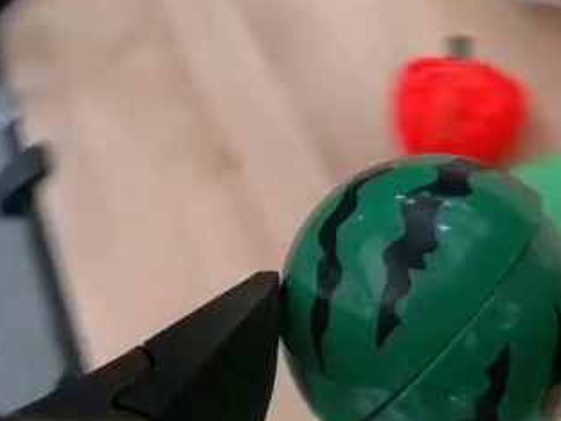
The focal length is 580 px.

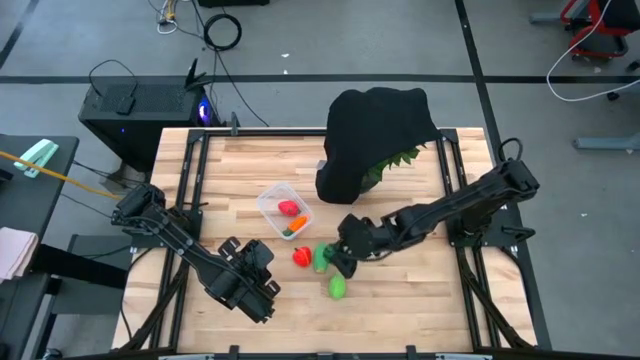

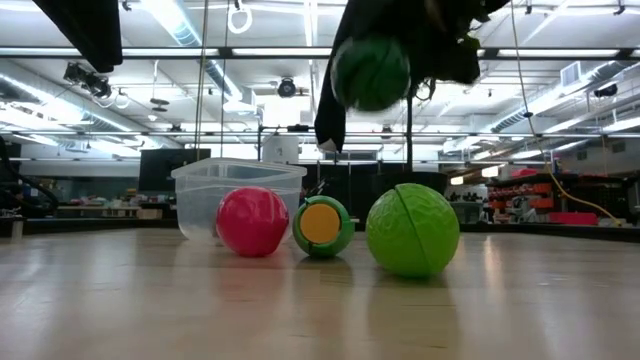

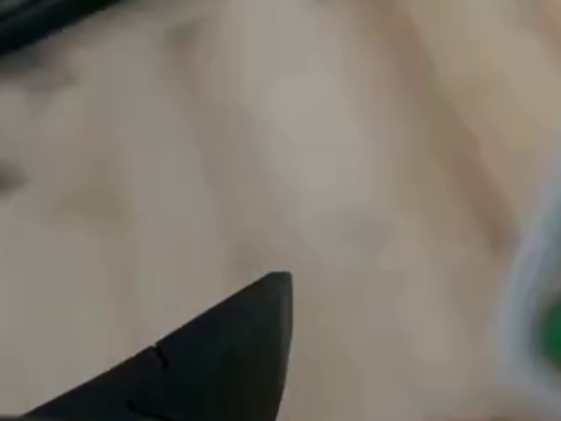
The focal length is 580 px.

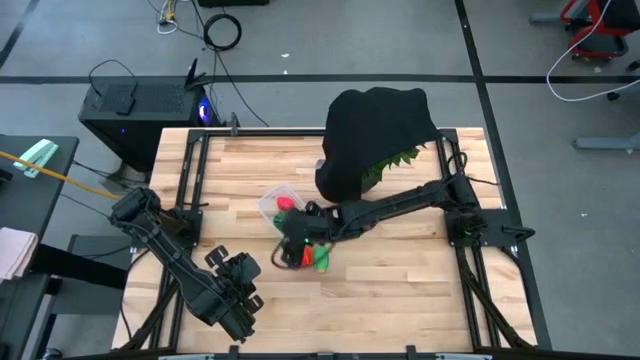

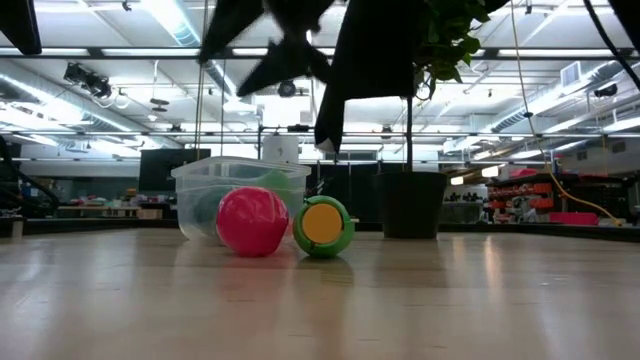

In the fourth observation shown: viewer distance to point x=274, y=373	9 cm
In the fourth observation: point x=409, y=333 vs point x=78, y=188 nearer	point x=409, y=333
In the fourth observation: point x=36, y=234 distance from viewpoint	37 cm
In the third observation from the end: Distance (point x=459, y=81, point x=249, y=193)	13 cm
